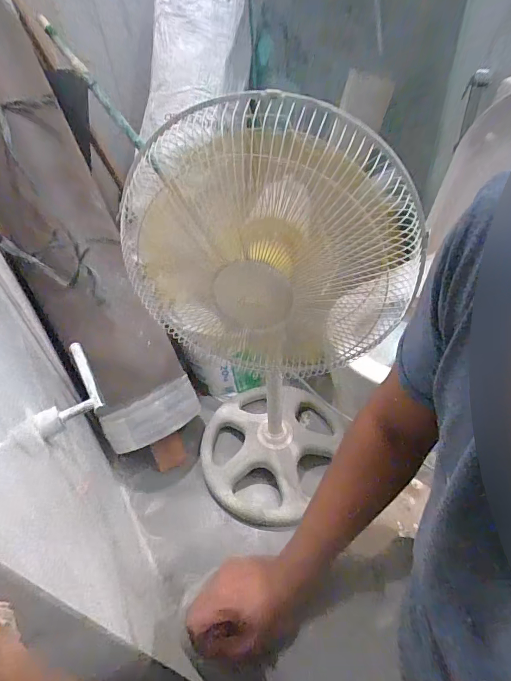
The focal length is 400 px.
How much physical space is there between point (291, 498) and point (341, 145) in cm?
83.4

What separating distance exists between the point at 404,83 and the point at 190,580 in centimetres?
138.6

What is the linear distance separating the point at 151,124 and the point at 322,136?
0.974 meters

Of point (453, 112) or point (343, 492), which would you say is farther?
point (453, 112)

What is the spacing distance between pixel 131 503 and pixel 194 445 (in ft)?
0.698

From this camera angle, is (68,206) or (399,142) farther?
(399,142)

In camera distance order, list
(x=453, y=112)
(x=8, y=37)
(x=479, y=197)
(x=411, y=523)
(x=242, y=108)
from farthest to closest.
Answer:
(x=453, y=112) > (x=8, y=37) > (x=411, y=523) > (x=242, y=108) > (x=479, y=197)

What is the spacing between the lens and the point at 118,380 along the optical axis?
1.020 meters

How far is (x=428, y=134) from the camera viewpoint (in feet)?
4.070

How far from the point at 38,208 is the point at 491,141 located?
104.4 centimetres

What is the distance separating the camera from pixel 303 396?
122.0cm

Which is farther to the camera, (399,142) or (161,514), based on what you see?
(399,142)

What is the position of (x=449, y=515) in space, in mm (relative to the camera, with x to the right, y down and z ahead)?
(144, 131, 297)

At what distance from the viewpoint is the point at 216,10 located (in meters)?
1.135

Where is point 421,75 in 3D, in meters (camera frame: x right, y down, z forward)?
(0.446, -0.714, 1.081)

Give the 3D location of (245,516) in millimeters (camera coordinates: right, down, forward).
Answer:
(-24, 451, 1019)

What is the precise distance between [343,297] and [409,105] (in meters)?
0.832

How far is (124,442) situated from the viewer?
1017 mm

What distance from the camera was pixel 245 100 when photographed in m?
0.445

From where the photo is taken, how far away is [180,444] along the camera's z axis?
3.473ft

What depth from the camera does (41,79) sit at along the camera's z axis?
3.453 ft

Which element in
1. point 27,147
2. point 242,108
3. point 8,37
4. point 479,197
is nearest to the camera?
point 479,197

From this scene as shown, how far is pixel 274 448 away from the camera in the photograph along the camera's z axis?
3.464ft
